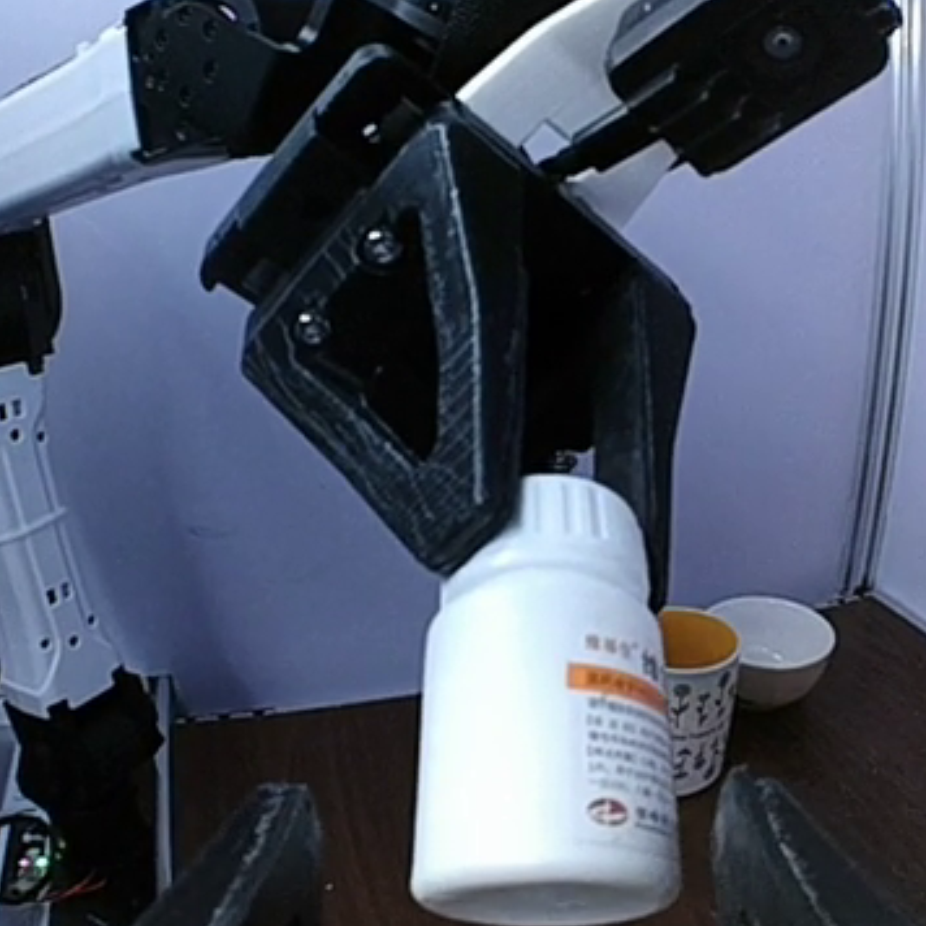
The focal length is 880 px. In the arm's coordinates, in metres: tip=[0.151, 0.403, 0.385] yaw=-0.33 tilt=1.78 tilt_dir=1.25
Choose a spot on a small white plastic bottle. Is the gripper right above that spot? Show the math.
Small white plastic bottle: at (547, 805)
Spot straight below the gripper: (519, 827)
Gap right in the image ≈ 0.002 m
Gap up in the image ≈ -0.003 m
Image right, in the arm's axes = (cos(yaw), sin(yaw)) = (cos(-0.33), sin(-0.33)) = (0.946, -0.324)
Image up, in the arm's axes = (-sin(yaw), cos(yaw)) = (0.324, 0.946)
Move = gap right × image right + gap up × image up = 0.002 × (0.946, -0.324) + (-0.003) × (0.324, 0.946) = (0.001, -0.003) m
New position = tip + move = (0.151, 0.403) + (0.001, -0.003) = (0.152, 0.400) m
Distance to move = √(0.001² + (-0.003)²) = 0.003 m
Lined up (within 0.02 m)? 0.003 < 0.02, so yes
